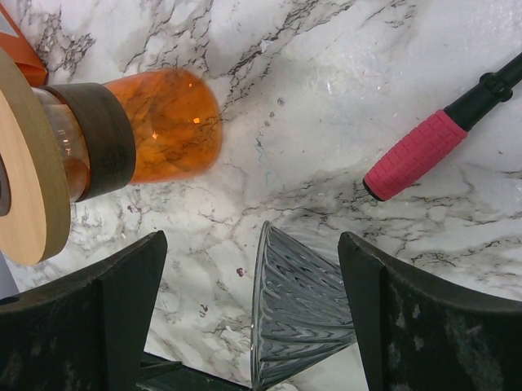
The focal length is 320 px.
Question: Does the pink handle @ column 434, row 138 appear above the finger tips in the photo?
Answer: yes

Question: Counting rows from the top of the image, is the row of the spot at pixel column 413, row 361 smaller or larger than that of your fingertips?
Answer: larger

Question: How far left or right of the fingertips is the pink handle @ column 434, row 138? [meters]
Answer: right 0.090 meters

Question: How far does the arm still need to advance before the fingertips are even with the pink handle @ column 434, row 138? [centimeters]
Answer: approximately 4.2 centimeters

